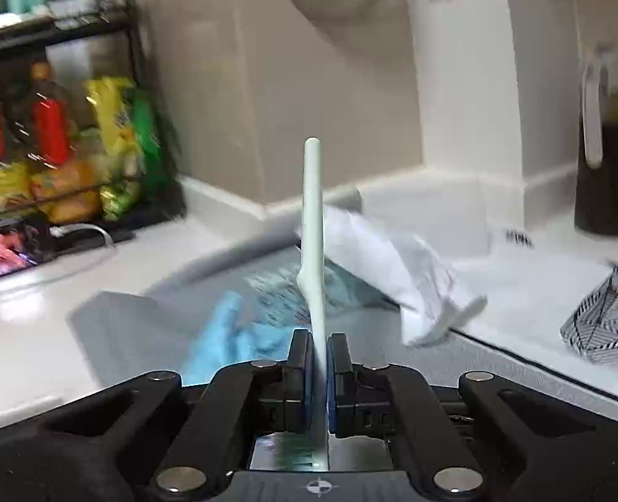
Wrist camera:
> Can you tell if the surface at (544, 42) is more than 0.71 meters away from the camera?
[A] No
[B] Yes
[A]
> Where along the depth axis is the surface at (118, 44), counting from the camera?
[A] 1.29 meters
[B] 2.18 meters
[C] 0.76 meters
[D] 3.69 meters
[C]
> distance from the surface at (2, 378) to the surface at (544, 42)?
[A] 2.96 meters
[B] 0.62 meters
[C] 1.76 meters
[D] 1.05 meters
[B]
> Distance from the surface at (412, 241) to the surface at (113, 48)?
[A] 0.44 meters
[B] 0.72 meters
[B]
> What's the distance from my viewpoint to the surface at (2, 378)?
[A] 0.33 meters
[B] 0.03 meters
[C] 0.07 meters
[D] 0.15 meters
[A]
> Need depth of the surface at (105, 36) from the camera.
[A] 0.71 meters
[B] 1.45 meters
[A]
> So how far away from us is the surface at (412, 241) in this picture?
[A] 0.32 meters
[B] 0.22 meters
[A]
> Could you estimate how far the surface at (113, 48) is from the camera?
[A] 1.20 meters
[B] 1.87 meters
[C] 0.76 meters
[C]
